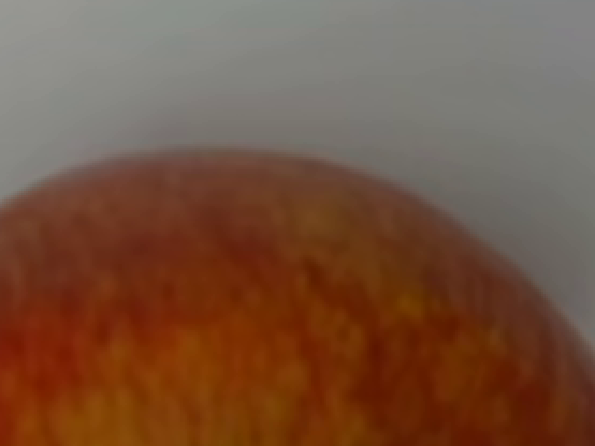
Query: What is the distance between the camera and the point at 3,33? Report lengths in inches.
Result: about 5.6 in
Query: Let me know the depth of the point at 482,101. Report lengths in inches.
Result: about 5.9 in
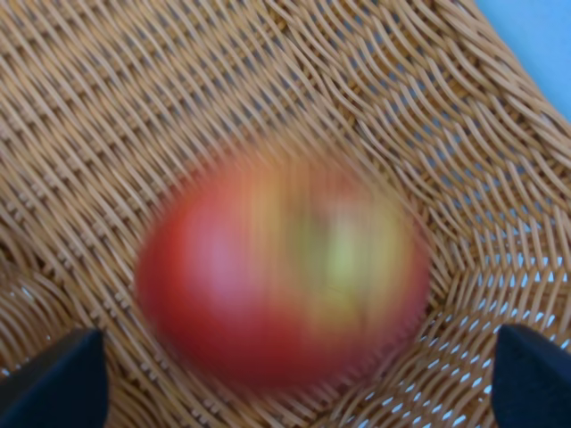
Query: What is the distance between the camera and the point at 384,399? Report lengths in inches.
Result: about 8.2 in
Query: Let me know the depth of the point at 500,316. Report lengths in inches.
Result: about 8.1 in
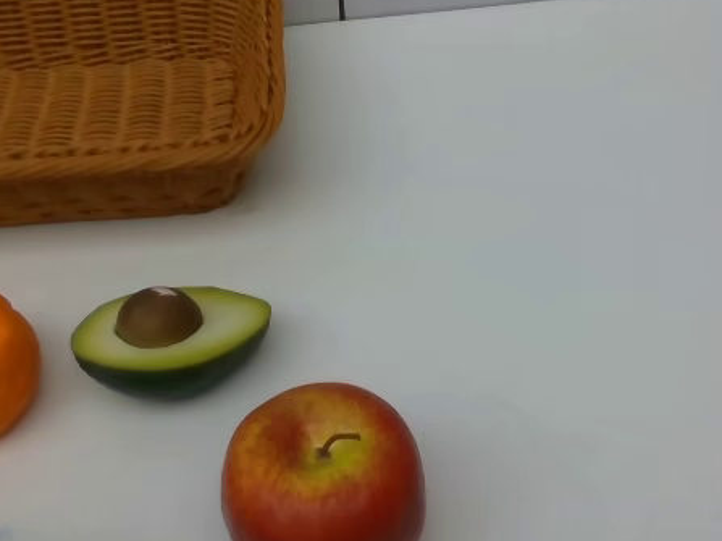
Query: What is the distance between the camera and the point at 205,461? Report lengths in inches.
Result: about 17.0 in
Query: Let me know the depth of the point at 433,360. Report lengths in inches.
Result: about 18.4 in
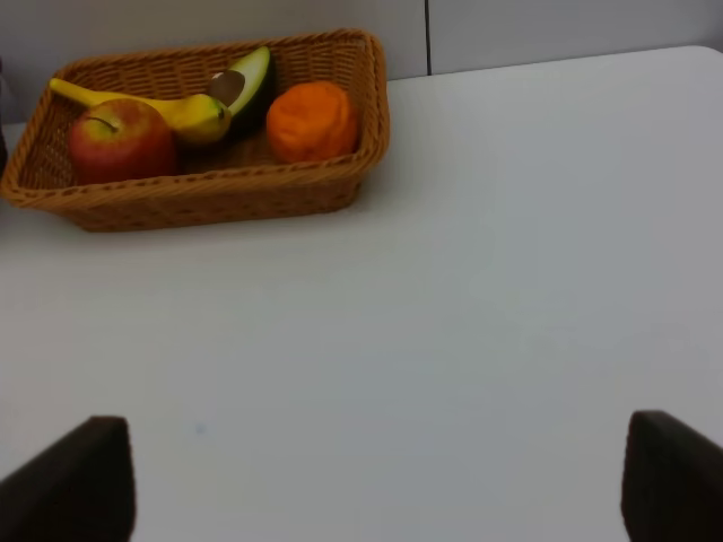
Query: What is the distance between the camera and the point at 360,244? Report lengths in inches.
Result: about 20.4 in
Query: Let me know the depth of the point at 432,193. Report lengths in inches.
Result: about 21.6 in
